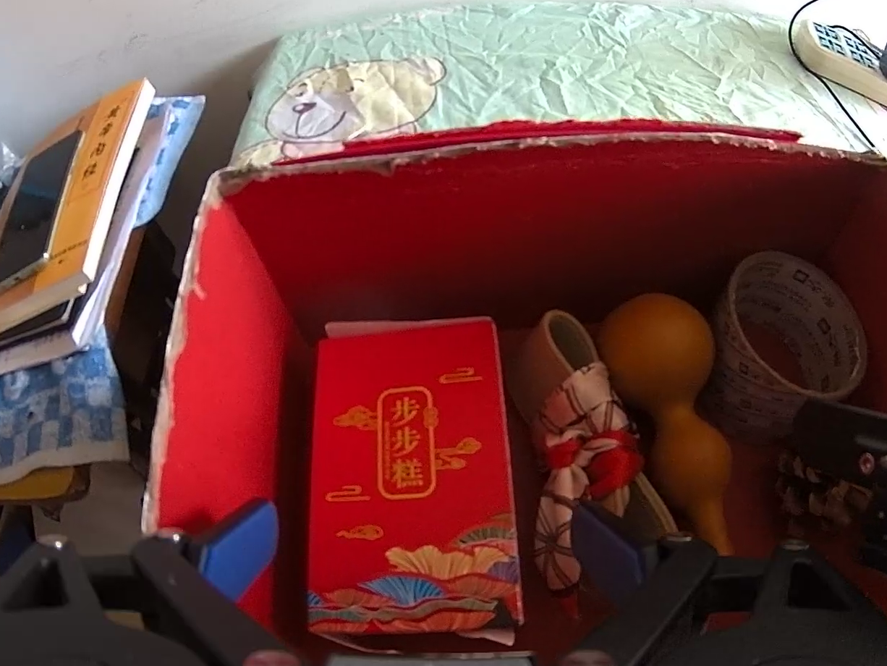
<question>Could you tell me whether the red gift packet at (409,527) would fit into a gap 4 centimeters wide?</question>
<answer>no</answer>
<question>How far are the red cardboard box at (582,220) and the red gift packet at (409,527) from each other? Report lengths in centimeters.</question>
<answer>14 centimeters</answer>
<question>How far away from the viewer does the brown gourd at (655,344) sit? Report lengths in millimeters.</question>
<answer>222 millimeters</answer>
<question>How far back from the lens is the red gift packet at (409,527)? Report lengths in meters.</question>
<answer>0.20 meters</answer>
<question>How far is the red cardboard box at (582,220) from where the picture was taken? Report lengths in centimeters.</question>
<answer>21 centimeters</answer>
